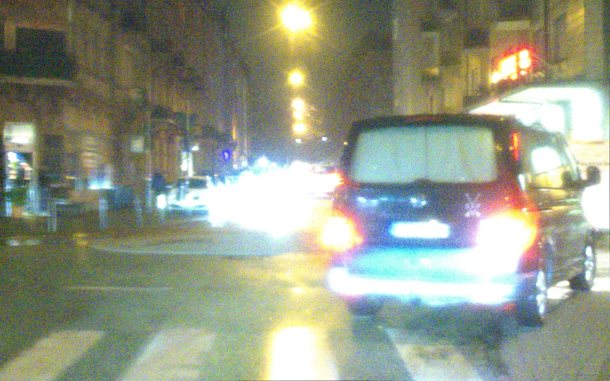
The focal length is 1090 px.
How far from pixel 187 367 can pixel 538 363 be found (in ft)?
8.87

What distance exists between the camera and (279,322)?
10.4 meters

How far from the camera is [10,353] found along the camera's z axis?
8805mm

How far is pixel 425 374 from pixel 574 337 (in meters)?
2.05

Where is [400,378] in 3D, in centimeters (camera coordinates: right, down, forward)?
(71, 138, 788)

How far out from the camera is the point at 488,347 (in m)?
9.12

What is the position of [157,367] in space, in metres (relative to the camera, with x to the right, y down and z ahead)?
(-1.10, 1.35, 8.21)

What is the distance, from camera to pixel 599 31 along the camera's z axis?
29.6 metres

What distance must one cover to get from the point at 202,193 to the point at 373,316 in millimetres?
28445

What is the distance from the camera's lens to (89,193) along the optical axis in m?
39.6

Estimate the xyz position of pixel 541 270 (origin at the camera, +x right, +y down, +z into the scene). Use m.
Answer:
(2.00, 0.69, 9.14)

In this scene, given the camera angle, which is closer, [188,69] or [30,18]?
[30,18]

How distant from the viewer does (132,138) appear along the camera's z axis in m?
49.4

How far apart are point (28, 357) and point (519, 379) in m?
3.84

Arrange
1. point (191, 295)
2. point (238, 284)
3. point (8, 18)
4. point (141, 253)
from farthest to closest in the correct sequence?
point (8, 18)
point (141, 253)
point (238, 284)
point (191, 295)

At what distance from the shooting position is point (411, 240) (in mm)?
9303

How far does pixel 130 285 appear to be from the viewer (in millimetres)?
13663

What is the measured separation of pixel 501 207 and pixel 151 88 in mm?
43439

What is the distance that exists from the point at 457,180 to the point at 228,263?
741 centimetres

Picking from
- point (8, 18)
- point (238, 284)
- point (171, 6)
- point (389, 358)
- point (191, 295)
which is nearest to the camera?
point (389, 358)

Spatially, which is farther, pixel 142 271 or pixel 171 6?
pixel 171 6

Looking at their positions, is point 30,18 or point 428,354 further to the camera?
point 30,18

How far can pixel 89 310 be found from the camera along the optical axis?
1148cm
